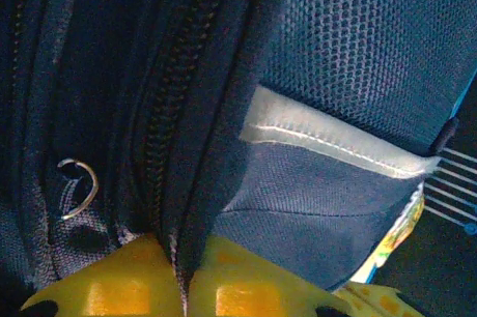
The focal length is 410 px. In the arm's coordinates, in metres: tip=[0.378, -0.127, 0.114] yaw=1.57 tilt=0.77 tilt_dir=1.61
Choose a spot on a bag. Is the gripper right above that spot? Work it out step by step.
Bag: pixel (103, 56)
Going straight down, the gripper lands at: (115, 204)
Error right in the image: about -0.003 m
Error up in the image: about 0.044 m
Image right, in the arm's axes = (cos(yaw), sin(yaw)) = (cos(1.57), sin(1.57)) = (0.001, 1.000)
Image up, in the arm's axes = (-sin(yaw), cos(yaw)) = (-1.000, 0.001)
Move = error right * image right + error up * image up = -0.003 * (0.001, 1.000) + 0.044 * (-1.000, 0.001) = (-0.044, -0.003) m
Goal = tip + move = (0.378, -0.127) + (-0.044, -0.003) = (0.334, -0.130) m
Distance to move = sqrt((-0.044)^2 + (-0.003)^2) = 0.044 m
Lined up (within 0.02 m)? 0.044 >= 0.02, so no
